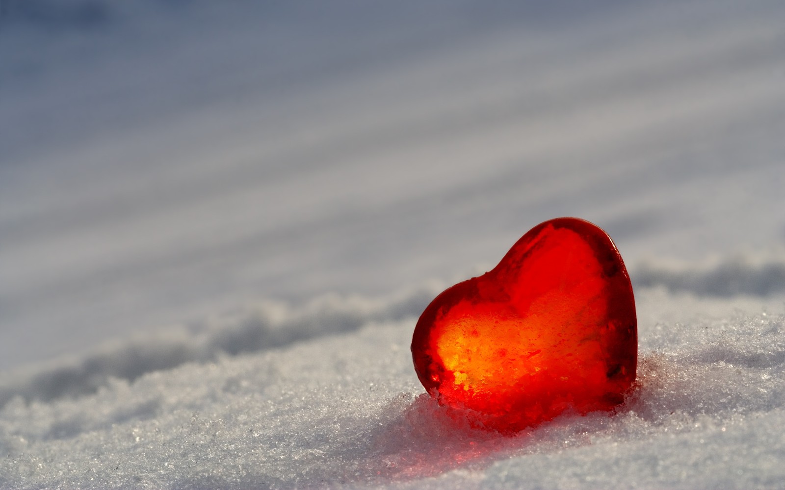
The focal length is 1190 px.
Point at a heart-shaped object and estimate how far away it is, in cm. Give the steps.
Position in the image: (534, 331)
Edges: (430, 394), (628, 276)
Span in the image = sqrt((628 - 430)^2 + (394 - 276)^2) = 230 px
Physical span ≈ 2.9 cm
Distance from the camera = focal length * physical span / span in the image = 1190 * 2.9 / 230 = 15.0 cm
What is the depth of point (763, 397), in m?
0.14
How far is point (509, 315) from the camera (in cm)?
15.1
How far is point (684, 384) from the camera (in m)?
0.15
